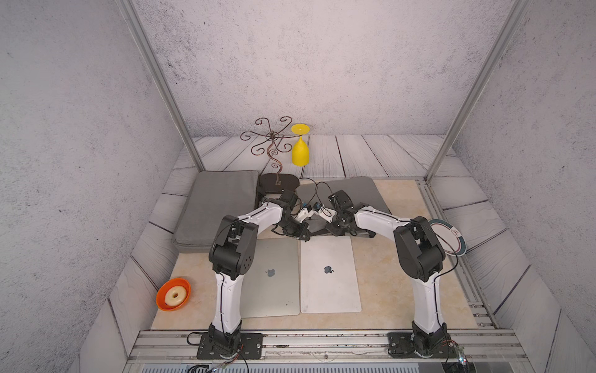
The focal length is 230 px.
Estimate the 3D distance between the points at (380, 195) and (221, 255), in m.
0.82
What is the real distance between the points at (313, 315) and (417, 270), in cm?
42.9
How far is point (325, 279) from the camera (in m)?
0.88
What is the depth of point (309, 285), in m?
0.87
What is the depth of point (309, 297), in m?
0.84
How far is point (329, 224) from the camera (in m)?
0.91
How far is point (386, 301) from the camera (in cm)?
84.1
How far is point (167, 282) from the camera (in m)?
0.83
